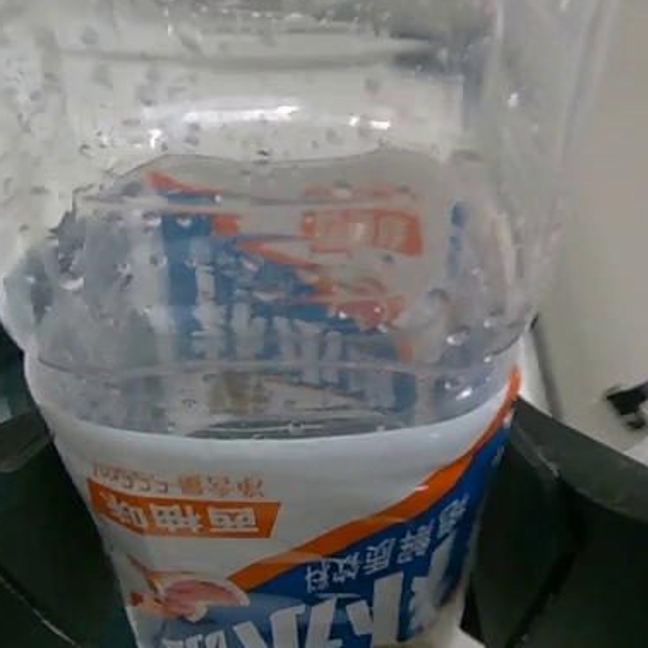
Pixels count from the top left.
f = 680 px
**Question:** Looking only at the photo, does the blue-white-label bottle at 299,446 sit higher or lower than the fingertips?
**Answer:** lower

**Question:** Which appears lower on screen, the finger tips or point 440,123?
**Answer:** the finger tips

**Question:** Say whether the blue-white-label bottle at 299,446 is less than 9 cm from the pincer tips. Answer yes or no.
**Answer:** yes

